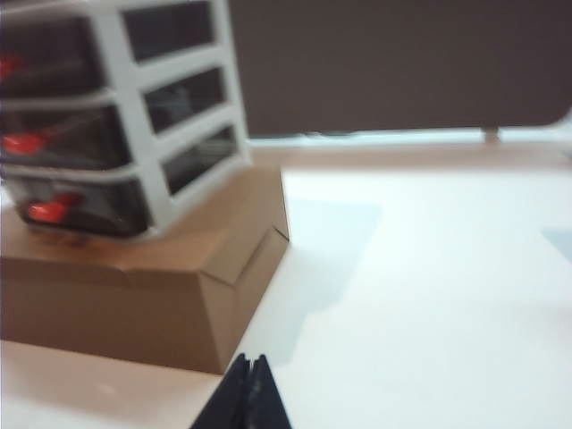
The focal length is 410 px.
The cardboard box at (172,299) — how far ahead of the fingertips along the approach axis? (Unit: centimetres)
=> 13.2
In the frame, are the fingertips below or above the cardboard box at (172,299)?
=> below
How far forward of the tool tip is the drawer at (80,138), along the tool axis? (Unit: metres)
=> 0.180
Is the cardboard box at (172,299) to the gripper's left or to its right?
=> left
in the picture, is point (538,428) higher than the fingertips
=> no
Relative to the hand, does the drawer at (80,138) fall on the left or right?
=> left
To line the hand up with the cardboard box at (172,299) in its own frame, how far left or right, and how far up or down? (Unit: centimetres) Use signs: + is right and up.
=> -7.1, -10.4
